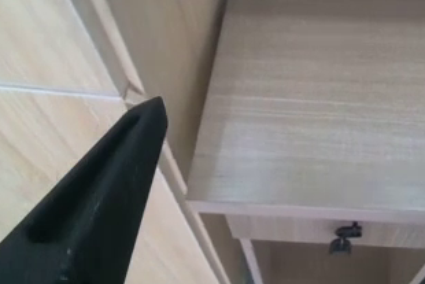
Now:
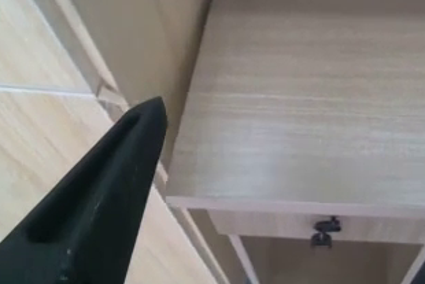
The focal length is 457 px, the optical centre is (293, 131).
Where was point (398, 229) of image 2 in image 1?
[415, 235]
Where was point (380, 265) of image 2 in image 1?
[382, 269]
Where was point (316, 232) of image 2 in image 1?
[336, 237]
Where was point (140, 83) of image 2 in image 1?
[164, 85]
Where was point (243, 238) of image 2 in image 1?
[254, 242]
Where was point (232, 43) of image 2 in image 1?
[249, 45]
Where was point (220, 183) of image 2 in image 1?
[242, 188]
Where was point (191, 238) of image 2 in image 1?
[200, 241]
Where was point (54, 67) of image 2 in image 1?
[83, 69]
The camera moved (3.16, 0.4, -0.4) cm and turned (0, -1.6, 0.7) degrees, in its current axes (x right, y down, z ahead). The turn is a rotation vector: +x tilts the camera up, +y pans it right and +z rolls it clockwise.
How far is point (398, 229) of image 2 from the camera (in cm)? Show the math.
In image 1: (415, 235)
Lens distortion: small
With the camera's turn undone = (415, 235) rotated by (0, 1.6, -0.7) degrees = (430, 234)
Parallax in x = 430 − 398 = 32 px
Pixels from centre = 430 − 293 = 137 px
Depth = (focal length × move right − pixels from centre × move ahead) ÷ parallax = (457 × 3.16 − 137 × (-0.4)) ÷ 32 = (1444.12 − (-54.8)) ÷ 32 = 1498.92 ÷ 32 = 46.8 cm
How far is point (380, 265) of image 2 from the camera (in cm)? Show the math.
In image 1: (382, 269)
Lens distortion: small
With the camera's turn undone = (382, 269) rotated by (0, 1.6, -0.7) degrees = (397, 269)
Parallax in x = 397 − 380 = 17 px
Pixels from centre = 397 − 293 = 104 px
Depth = (focal length × move right − pixels from centre × move ahead) ÷ parallax = (457 × 3.16 − 104 × (-0.4)) ÷ 17 = (1444.12 − (-41.6)) ÷ 17 = 1485.72 ÷ 17 = 87.4 cm
